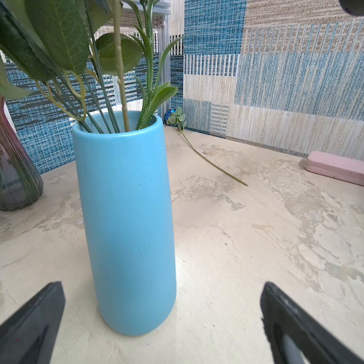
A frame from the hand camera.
Input: The deep-blue rose at pixel (174, 117): how much farther than point (96, 161)? Answer in centimetres.
Output: 73
Input: Let me check the distance from the blue vase at pixel (129, 221) to the deep-blue rose at pixel (174, 117). Answer in centimetres.
Output: 77
Input: If you measured straight from point (96, 161) to the pink case at pixel (351, 170) with a ruler, what would you get? Answer in centimetres.
Output: 58
Input: What's the z-distance of point (202, 325) from the camera? Answer in centimetres.
Output: 25
Input: Pick the nearer of the pink case at pixel (351, 170) and the blue vase at pixel (129, 221).
Output: blue vase
Input: If I'm looking through this camera, how far away is point (231, 129)? Answer in centimetres.
Output: 78
Input: Work out how far point (196, 128) is from the camera's viewpoint. Answer in centimetres.
Output: 87
Input: Which is farther away in this picture, point (13, 35) or point (219, 202)?
Output: point (219, 202)
